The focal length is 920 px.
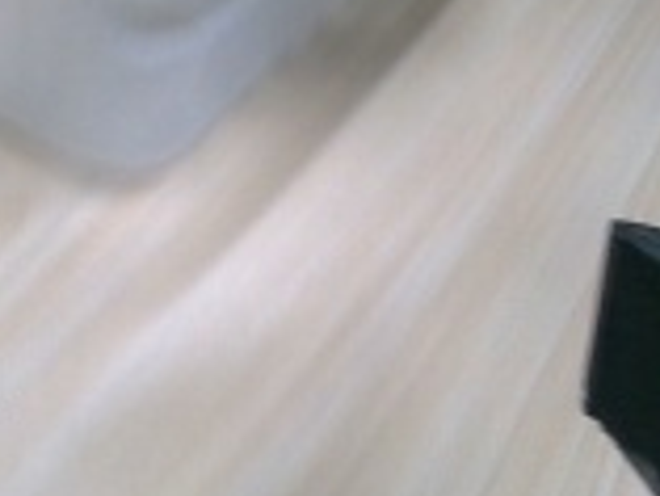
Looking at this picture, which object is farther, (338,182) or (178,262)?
(338,182)

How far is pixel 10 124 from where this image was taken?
0.788ft

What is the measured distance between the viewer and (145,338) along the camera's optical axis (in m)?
0.210

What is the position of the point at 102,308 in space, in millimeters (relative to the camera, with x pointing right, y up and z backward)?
(-54, -15, -213)

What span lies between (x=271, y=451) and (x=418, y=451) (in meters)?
0.033

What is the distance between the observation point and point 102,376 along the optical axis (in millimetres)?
201

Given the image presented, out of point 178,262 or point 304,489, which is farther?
point 178,262

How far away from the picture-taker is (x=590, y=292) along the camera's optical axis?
0.247 meters

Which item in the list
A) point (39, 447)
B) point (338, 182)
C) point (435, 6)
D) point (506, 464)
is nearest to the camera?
point (39, 447)

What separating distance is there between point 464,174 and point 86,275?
0.373 feet

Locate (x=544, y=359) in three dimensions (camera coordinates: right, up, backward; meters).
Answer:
(0.051, -0.027, -0.229)

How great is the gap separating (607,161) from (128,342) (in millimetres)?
157

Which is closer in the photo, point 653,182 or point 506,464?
point 506,464

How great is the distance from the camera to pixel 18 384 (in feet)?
0.642

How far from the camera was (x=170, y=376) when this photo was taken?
0.205 meters

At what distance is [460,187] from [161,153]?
3.36 inches

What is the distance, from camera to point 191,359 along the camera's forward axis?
209 mm

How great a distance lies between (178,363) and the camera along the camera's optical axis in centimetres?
20.8

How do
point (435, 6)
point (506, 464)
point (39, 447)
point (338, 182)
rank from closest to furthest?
point (39, 447), point (506, 464), point (338, 182), point (435, 6)

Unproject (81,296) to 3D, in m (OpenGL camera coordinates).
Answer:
(-0.060, -0.012, -0.215)

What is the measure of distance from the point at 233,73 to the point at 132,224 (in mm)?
52

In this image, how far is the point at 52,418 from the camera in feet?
0.630

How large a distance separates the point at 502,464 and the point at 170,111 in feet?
0.372
